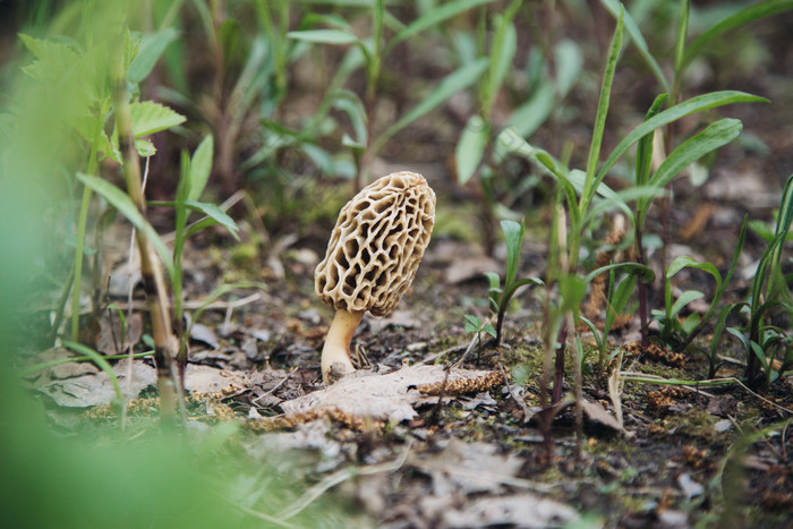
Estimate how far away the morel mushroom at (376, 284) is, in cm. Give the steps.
Opposite edges: (414, 172), (324, 382)
Physical span ≈ 9.3 cm
Span in pixels = sqrt((414 - 324)^2 + (382 - 172)^2) = 228 px
Focal length ≈ 3790 px
Depth = focal length * physical span / span in pixels = 3790 * 9.3 / 228 = 154.6 cm
